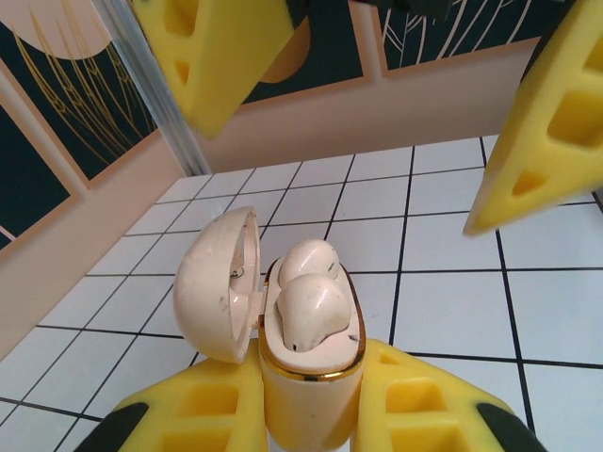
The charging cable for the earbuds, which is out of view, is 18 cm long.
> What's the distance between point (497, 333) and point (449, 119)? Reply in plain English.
The Euclidean distance from point (497, 333) to point (449, 119) measures 0.429 metres.
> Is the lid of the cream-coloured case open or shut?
The lid is open.
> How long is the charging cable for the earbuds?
The charging cable is 18 cm long.
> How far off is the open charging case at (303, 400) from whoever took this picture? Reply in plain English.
In this image, the depth of the open charging case at (303, 400) is roughly 0.069 metres.
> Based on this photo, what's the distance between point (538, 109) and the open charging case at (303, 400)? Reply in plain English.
A straight line from point (538, 109) to the open charging case at (303, 400) would be 0.072 metres long.
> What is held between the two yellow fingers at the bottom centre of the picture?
It is a cream-coloured earbud case with a gold rim.
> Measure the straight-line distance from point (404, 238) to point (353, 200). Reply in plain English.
Between point (404, 238) and point (353, 200), the distance is 0.121 metres.
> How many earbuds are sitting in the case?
Two earbuds
